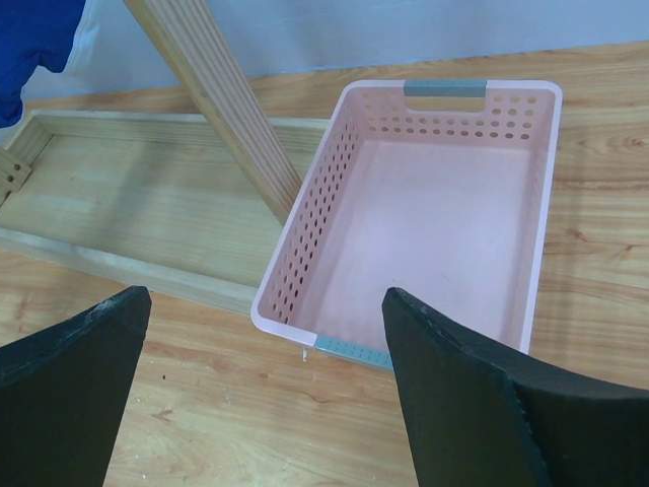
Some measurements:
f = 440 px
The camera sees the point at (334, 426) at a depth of 15.2 in.
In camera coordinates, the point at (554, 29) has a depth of 20.9 in.
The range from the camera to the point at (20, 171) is 26.2 in.
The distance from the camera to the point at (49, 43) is 13.1 in.
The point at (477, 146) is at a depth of 19.6 in.
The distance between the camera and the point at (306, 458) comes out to 14.8 in.
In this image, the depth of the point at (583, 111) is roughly 19.4 in.
